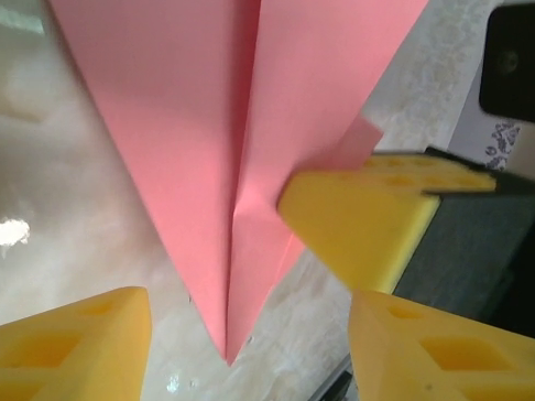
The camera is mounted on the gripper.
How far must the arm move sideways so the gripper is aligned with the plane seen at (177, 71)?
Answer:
1.9 cm to the left
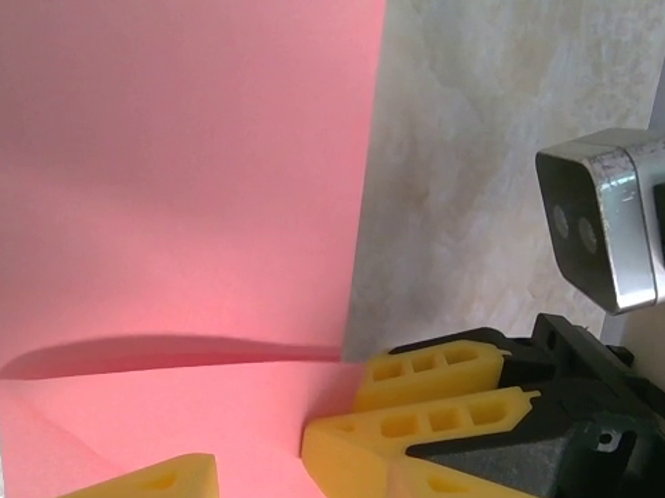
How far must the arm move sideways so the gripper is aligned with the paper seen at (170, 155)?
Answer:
3.3 cm to the left
